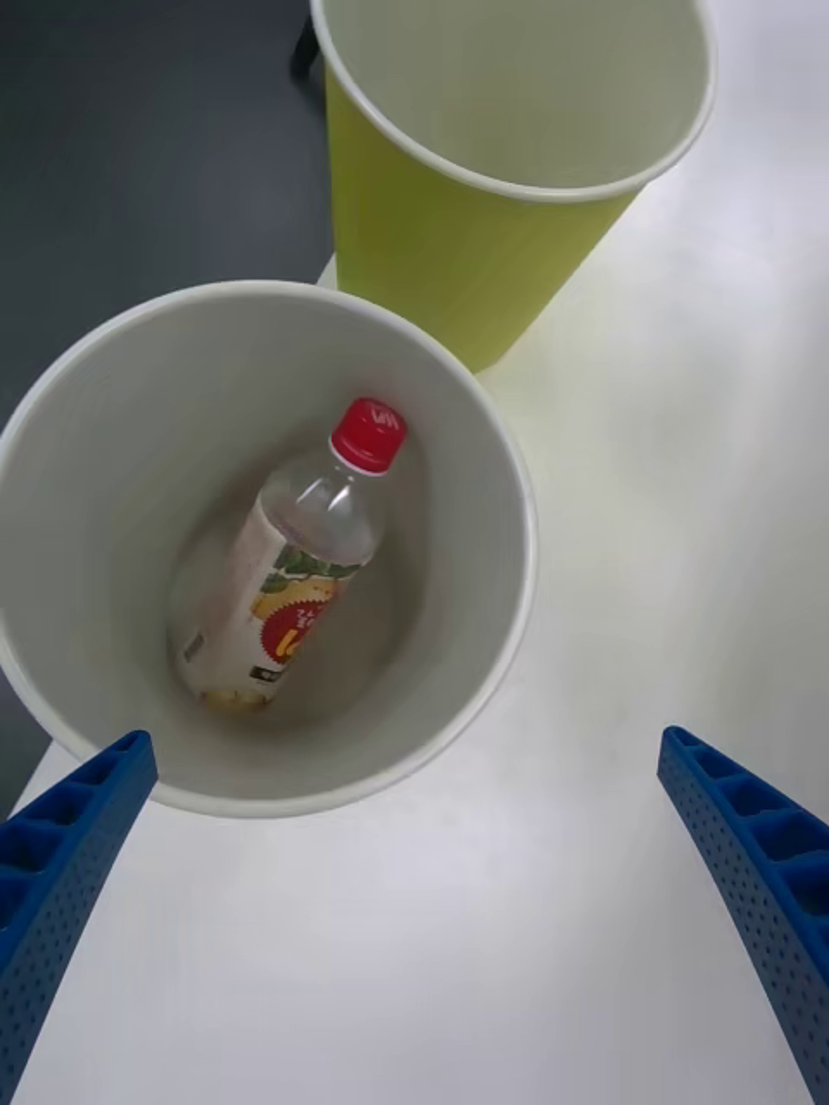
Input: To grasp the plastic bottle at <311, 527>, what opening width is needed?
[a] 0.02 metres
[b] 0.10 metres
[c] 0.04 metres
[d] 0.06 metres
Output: [d]
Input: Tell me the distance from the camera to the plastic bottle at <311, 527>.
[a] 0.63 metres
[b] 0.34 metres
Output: [b]
